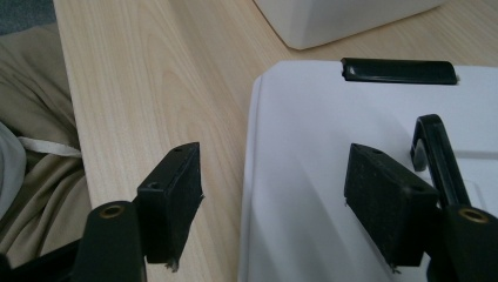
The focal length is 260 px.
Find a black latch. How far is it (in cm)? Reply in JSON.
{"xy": [398, 71], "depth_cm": 15.5}
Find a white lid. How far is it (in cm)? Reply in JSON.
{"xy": [328, 128], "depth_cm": 14.1}
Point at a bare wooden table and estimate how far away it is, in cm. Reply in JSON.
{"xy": [153, 71], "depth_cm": 19.4}
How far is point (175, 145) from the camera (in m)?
0.168
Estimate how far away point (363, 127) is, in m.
0.141
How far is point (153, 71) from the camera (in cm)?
19.4
